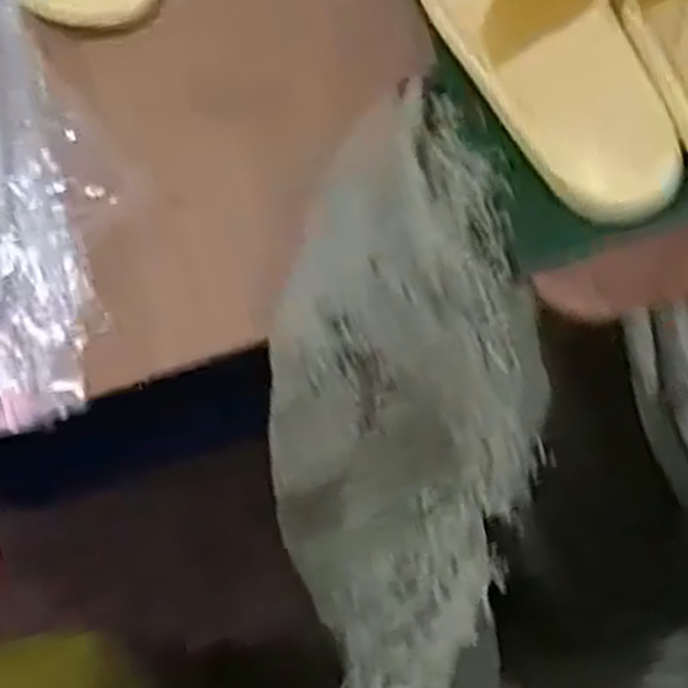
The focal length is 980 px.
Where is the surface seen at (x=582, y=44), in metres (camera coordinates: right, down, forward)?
(0.149, -0.187, 0.592)

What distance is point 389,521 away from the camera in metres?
0.707

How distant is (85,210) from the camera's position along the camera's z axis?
67.4 cm

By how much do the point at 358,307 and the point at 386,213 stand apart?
0.203ft

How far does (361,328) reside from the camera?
24.91 inches

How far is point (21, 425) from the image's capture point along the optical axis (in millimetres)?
626

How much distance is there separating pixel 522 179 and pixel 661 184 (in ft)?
0.290

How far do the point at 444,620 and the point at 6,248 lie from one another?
0.352 m

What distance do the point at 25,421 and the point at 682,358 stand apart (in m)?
0.444

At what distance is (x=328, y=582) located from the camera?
29.25 inches

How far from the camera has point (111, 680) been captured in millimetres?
703

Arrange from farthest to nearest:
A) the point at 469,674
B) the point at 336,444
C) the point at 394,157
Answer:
the point at 469,674, the point at 336,444, the point at 394,157

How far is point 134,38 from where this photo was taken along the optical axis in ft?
2.358

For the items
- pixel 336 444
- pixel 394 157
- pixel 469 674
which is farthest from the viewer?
pixel 469 674

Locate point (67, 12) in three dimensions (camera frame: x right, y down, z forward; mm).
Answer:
(-182, -226, 709)

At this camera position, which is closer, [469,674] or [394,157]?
[394,157]

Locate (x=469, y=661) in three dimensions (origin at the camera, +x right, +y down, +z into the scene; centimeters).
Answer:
(10.1, 25.0, 77.0)

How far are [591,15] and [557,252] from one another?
0.149m

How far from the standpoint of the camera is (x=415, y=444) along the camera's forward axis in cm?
67.8

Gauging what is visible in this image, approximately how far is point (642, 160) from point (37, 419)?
39.0 cm

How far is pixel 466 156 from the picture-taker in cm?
60.6
